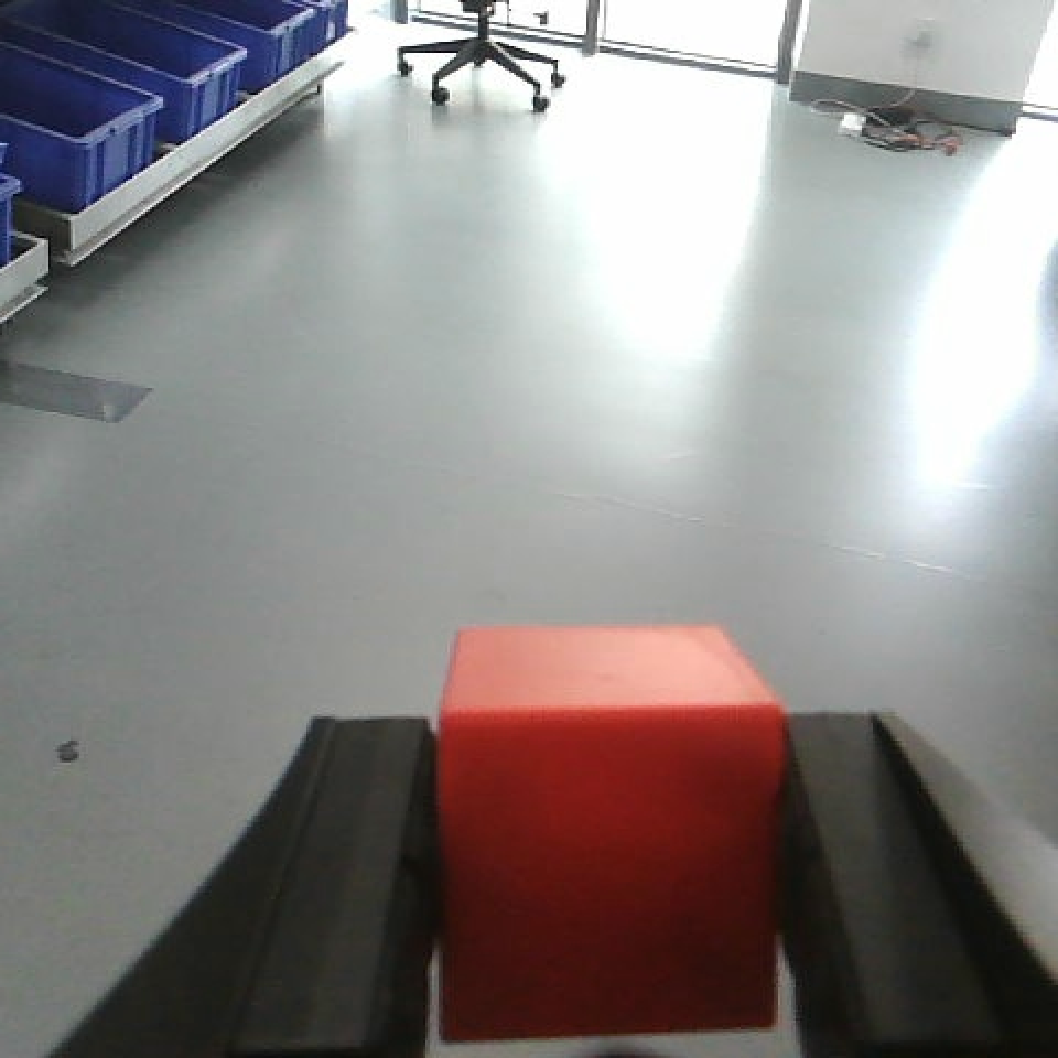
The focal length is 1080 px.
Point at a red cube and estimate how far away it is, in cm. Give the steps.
Location: (611, 759)
Opposite edges: (442, 834), (777, 830)
Size in pixels = sqrt((777 - 442)**2 + (834 - 830)**2) = 335 px
Real size ~ 3.3 cm
Depth = focal length * real size / size in pixels = 1080 * 3.3 / 335 = 10.6 cm
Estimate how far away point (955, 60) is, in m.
4.211
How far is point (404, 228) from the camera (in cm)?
285.5
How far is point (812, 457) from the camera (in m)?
2.127
